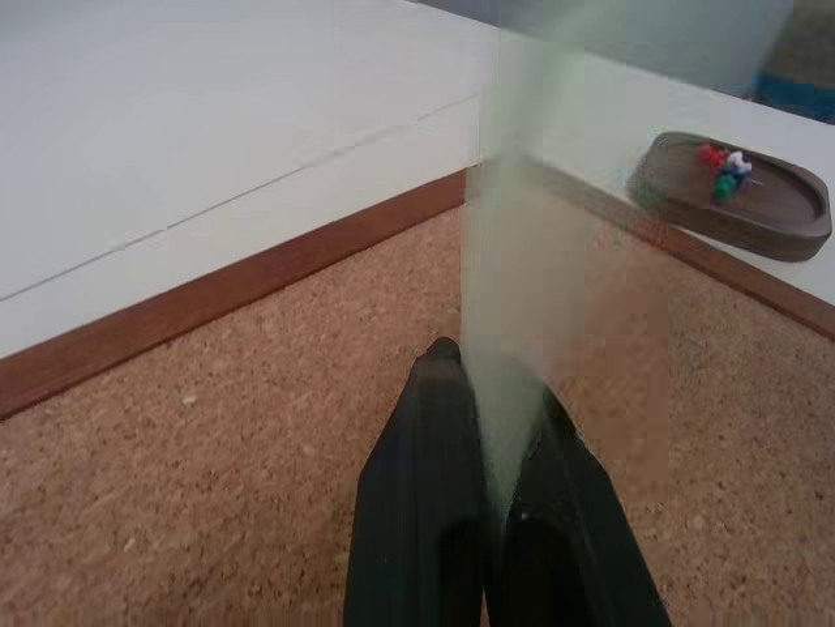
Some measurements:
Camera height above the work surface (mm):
120
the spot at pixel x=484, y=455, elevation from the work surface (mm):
63
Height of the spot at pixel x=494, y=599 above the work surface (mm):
55
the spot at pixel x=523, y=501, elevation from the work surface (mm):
64
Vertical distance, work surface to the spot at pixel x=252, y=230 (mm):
0
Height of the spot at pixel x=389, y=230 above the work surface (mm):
15
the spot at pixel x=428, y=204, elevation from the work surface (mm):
16
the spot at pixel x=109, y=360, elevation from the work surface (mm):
16
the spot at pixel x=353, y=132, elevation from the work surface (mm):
0
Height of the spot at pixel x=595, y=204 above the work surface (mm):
17
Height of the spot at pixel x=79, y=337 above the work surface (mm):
16
